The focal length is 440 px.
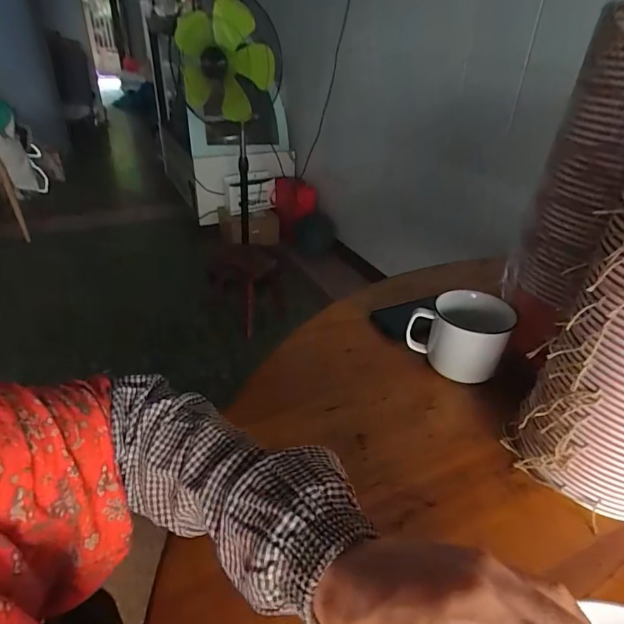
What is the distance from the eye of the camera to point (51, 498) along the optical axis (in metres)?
0.275

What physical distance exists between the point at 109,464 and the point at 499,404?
1.545 feet

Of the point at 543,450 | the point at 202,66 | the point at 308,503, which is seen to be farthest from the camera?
the point at 202,66

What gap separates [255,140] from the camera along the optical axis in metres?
2.558

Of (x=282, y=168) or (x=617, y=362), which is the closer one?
(x=617, y=362)

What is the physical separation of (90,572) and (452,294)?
0.511 metres

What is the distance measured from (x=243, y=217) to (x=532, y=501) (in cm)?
243.1

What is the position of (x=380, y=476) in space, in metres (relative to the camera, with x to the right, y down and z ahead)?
(0.074, 0.176, 0.466)

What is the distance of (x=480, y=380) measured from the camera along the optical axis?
0.592 m

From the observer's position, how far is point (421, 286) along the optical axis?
2.805 feet

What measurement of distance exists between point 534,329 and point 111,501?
530mm

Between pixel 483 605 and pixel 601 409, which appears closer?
pixel 483 605

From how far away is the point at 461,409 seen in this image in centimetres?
57.0

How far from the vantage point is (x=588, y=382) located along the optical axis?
406 mm

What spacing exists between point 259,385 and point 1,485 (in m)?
0.390

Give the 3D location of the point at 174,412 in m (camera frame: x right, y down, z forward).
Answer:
(-0.102, 0.074, 0.321)

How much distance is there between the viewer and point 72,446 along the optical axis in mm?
279

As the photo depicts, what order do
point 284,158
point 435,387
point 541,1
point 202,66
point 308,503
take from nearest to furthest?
point 308,503
point 435,387
point 541,1
point 202,66
point 284,158

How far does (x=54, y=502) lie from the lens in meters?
0.279

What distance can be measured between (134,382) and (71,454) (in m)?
0.076

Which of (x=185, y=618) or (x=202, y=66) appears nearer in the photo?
(x=185, y=618)

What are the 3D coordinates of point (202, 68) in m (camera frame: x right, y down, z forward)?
(-0.386, -0.858, 1.535)

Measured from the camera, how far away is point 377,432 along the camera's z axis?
517mm
